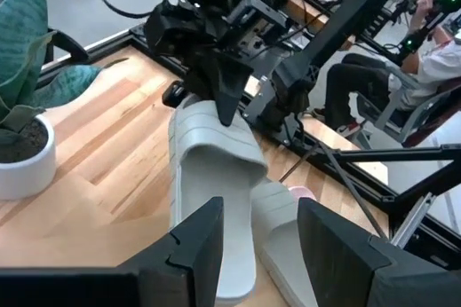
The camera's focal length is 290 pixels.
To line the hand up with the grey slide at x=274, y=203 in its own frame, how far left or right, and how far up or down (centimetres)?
3.9 cm right, then 14.3 cm down

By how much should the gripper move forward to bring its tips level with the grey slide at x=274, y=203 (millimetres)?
273 mm

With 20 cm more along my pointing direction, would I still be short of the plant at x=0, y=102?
no

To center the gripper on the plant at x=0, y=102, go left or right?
left

